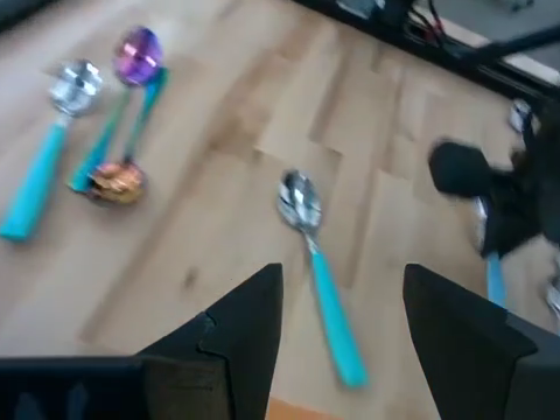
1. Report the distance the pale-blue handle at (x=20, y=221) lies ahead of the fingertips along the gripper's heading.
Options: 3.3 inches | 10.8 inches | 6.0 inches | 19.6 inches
6.0 inches
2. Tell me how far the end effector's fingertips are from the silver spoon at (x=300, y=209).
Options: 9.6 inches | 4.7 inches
9.6 inches
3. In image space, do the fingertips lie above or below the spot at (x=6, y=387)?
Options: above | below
above
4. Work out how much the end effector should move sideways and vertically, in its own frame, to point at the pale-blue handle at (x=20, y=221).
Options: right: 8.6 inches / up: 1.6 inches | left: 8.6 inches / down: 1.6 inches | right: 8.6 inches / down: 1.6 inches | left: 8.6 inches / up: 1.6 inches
left: 8.6 inches / down: 1.6 inches
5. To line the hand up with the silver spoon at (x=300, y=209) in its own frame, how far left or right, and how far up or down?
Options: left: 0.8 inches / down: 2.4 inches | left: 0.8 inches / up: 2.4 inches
left: 0.8 inches / down: 2.4 inches
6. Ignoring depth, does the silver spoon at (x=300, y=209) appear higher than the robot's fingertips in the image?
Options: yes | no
yes
